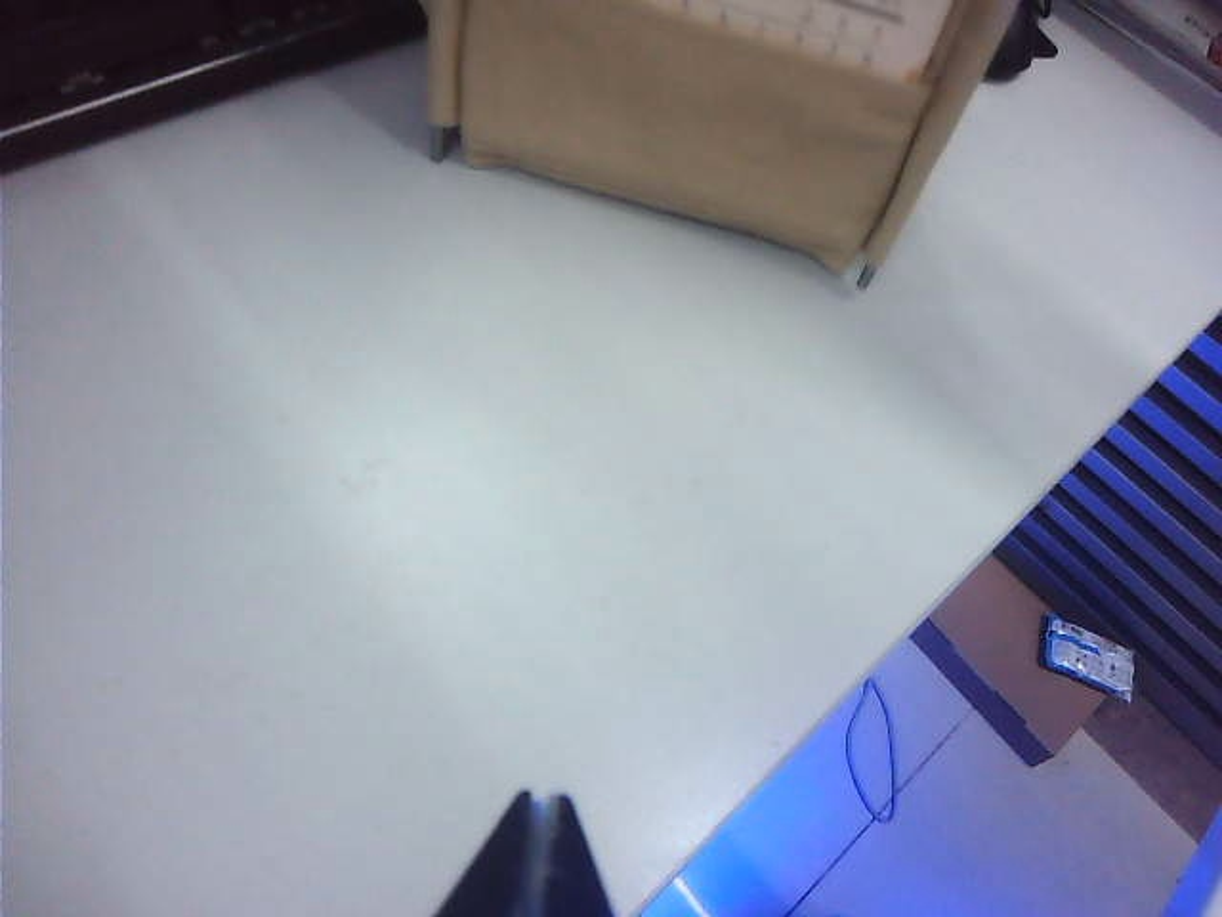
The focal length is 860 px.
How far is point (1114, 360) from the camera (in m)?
0.384
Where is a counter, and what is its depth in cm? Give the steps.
Location: (478, 533)
Edges: (13, 485), (1070, 465)
Size in pixels = √((1070 - 13)² + (485 - 465)²) = 1057 px
Real size ≈ 36.6 cm
Depth = focal length × real size / size in pixels = 860 × 36.6 / 1057 = 29.8 cm
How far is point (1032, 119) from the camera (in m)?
0.483
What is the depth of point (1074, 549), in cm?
115.1
